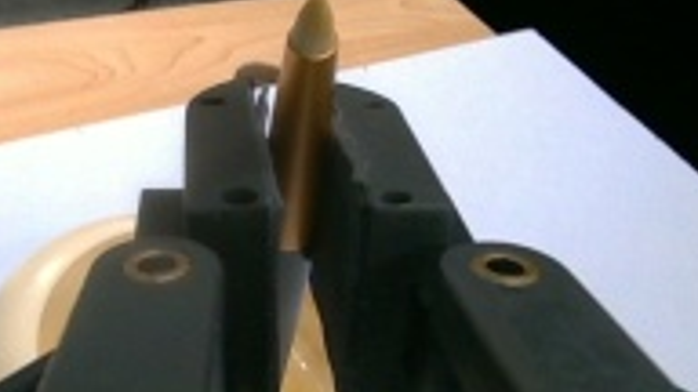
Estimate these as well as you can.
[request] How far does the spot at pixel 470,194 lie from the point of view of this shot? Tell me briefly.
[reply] Roughly 0.447 meters from the viewpoint.
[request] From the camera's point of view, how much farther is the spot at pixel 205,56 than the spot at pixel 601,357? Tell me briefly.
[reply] Just about 0.404 meters.
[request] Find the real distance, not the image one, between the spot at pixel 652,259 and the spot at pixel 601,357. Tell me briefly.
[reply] 0.439 meters
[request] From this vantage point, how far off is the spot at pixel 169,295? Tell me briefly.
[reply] Somewhere near 0.071 meters.
